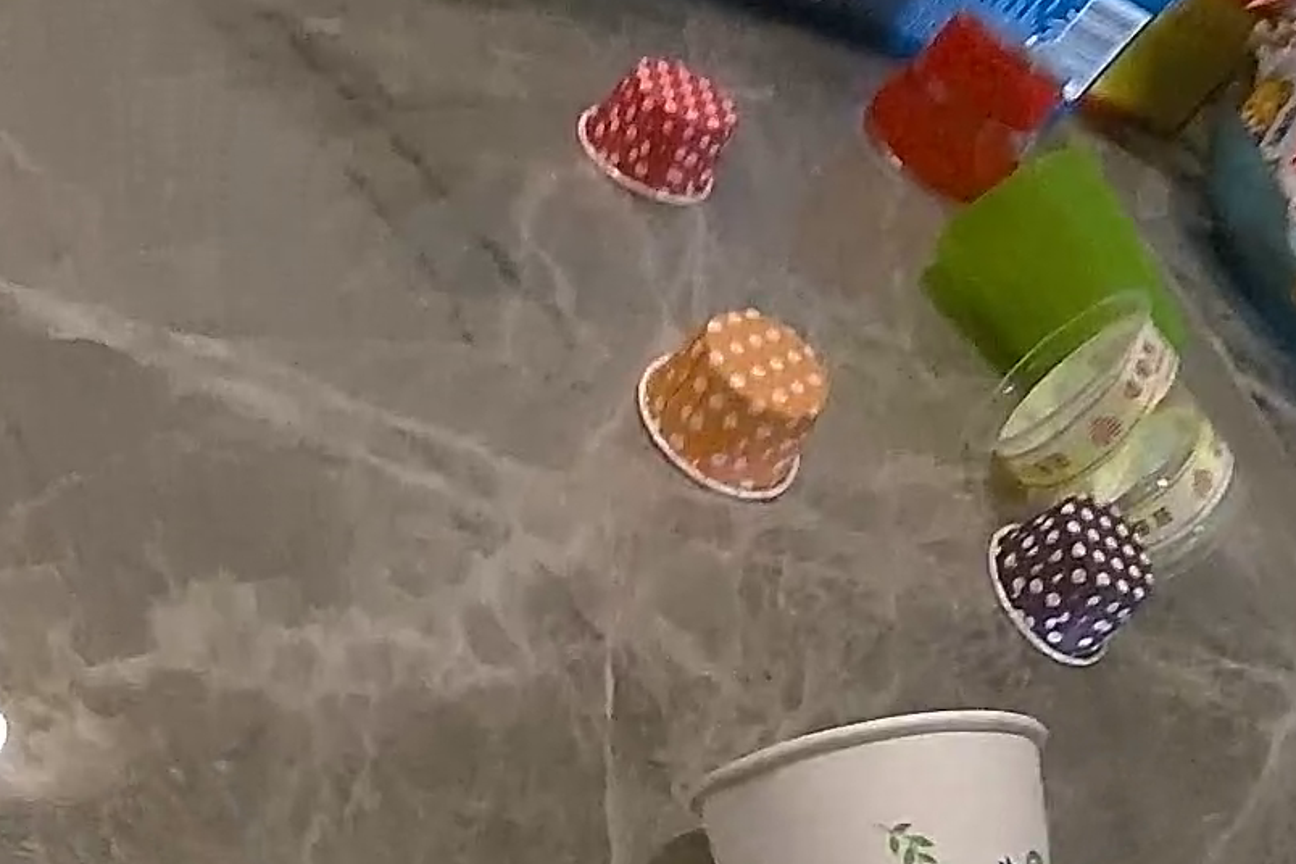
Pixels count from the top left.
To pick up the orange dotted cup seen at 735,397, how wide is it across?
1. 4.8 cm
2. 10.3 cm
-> 1
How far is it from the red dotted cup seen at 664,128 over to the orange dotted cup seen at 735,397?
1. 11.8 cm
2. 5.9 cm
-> 1
